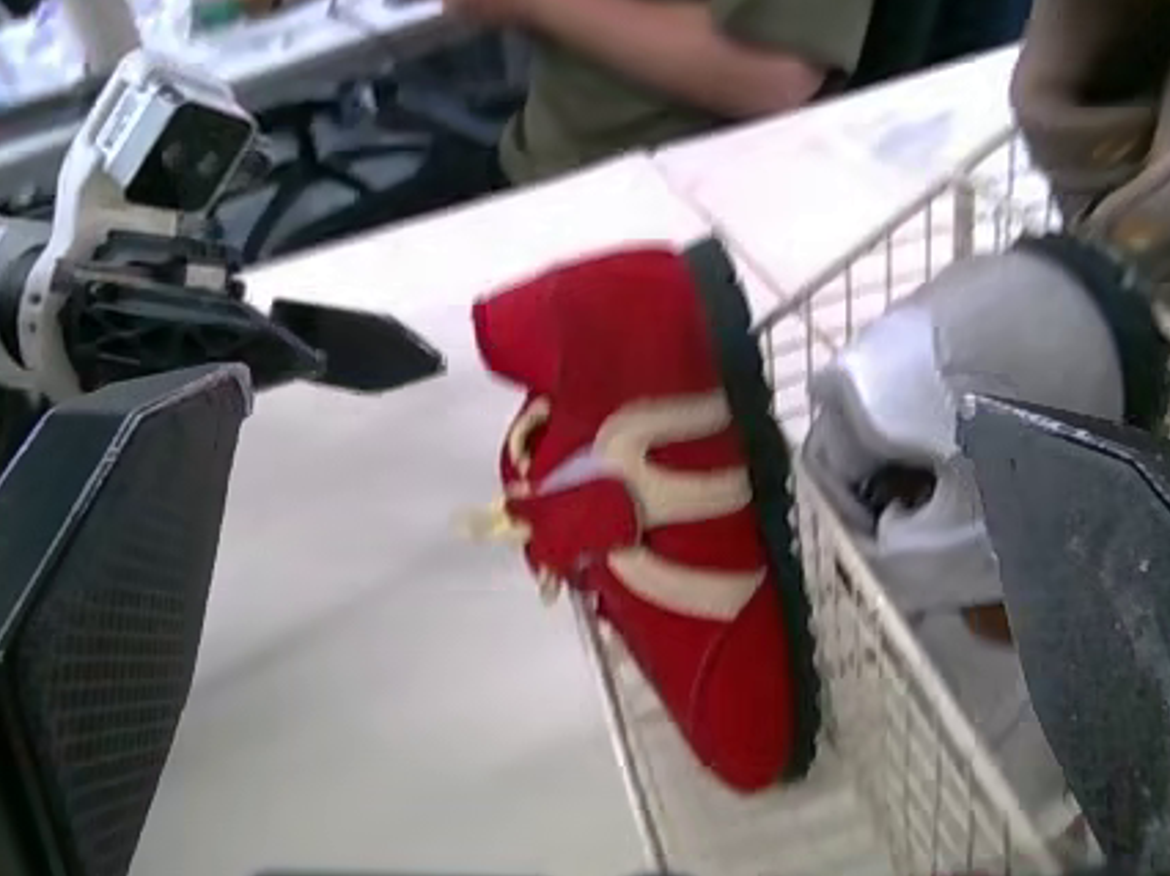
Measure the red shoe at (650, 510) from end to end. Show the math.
Physical size ≈ 12.5 cm
Opposite edges: (610, 256), (686, 737)
Size in pixels = sqrt((686 - 610)^2 + (737 - 256)^2) = 487 px
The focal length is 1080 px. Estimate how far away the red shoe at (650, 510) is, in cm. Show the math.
Distance from the camera = focal length * physical size / size in pixels = 1080 * 12.5 / 487 = 27.7 cm
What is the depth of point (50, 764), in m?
0.06
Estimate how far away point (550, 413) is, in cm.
25.9
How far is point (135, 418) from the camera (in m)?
0.08
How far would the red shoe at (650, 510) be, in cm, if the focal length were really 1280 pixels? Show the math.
Distance from the camera = focal length * physical size / size in pixels = 1280 * 12.5 / 487 = 32.9 cm
